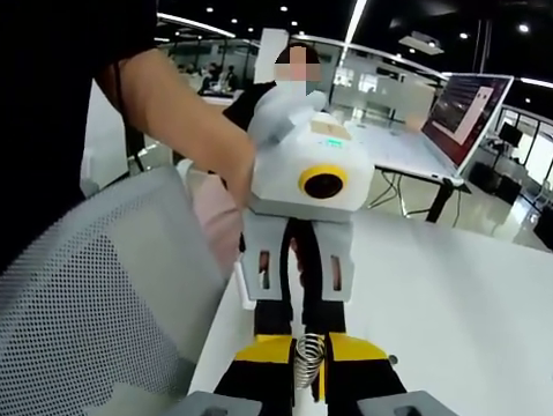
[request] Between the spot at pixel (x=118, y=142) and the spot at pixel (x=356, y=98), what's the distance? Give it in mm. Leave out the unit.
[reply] 4172
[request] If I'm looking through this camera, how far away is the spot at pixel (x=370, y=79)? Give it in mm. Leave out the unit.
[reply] 4173
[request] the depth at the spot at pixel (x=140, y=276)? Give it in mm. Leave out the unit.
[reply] 201
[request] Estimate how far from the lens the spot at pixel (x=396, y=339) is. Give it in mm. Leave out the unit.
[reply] 249
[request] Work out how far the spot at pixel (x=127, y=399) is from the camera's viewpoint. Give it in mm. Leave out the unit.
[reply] 139
